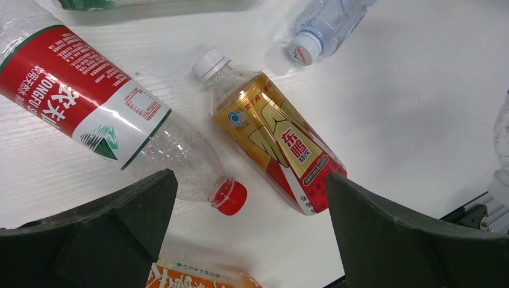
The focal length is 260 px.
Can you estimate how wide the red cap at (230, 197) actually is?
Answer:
It measures about 2.7cm.
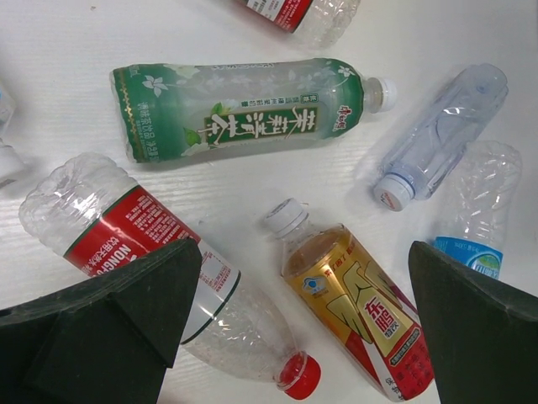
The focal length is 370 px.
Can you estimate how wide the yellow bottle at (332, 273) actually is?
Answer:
It measures about 6.1cm.
